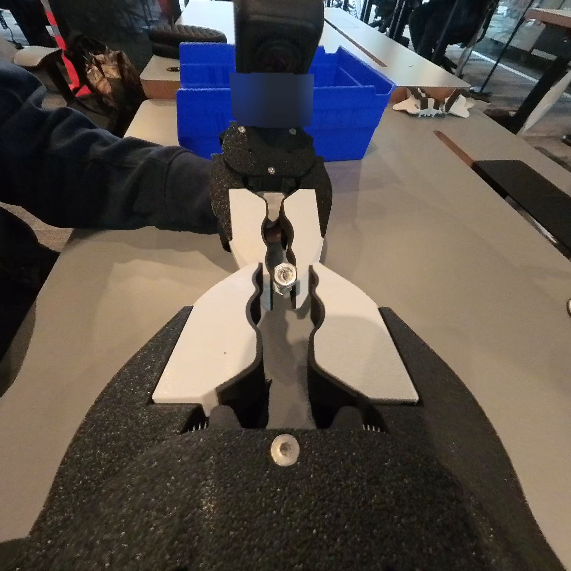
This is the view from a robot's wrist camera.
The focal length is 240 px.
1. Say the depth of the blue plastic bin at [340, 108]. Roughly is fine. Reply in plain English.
Relative to the camera, the blue plastic bin at [340, 108] sits at a depth of 0.32 metres.
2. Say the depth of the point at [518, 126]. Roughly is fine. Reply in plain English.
Relative to the camera, the point at [518, 126] sits at a depth of 1.80 metres.
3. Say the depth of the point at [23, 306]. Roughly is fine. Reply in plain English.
Relative to the camera, the point at [23, 306] sits at a depth of 0.21 metres.
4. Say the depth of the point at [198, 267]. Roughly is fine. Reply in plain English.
Relative to the camera, the point at [198, 267] sits at a depth of 0.25 metres.
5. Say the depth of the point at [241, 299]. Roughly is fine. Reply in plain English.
Relative to the camera, the point at [241, 299] sits at a depth of 0.10 metres.
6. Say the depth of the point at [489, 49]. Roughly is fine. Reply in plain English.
Relative to the camera, the point at [489, 49] sits at a depth of 3.90 metres.
